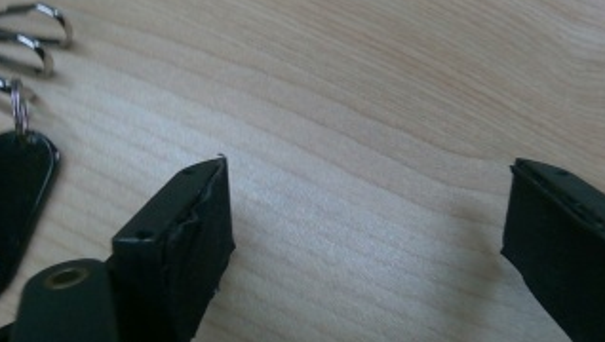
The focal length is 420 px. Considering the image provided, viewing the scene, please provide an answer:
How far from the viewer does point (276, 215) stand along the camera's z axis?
11.4 cm

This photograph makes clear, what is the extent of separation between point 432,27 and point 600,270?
0.097m

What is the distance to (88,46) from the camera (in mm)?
132

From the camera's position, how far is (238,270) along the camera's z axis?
0.109 meters

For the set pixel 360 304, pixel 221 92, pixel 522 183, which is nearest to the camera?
pixel 522 183

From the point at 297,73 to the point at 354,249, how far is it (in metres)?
0.057

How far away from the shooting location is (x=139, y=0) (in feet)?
0.452

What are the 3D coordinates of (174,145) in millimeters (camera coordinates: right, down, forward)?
(-36, -7, 121)

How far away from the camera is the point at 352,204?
11.5 cm

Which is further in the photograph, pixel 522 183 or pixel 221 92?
pixel 221 92

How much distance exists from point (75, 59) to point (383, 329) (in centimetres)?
11.9

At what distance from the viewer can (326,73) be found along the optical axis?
0.423 ft

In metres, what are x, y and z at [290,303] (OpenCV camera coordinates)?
(-0.003, 0.033, 0.106)

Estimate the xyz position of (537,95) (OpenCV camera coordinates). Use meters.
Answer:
(0.076, -0.024, 0.127)

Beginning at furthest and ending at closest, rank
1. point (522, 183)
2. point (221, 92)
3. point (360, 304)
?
point (221, 92) → point (360, 304) → point (522, 183)

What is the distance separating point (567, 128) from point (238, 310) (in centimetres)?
11.1

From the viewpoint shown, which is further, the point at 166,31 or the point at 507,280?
the point at 166,31

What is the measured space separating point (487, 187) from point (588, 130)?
0.134 feet

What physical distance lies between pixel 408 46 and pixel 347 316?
0.281 feet

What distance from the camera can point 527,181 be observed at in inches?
3.16

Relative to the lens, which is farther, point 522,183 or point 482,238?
point 482,238

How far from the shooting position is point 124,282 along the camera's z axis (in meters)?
0.065

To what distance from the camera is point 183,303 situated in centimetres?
7.0
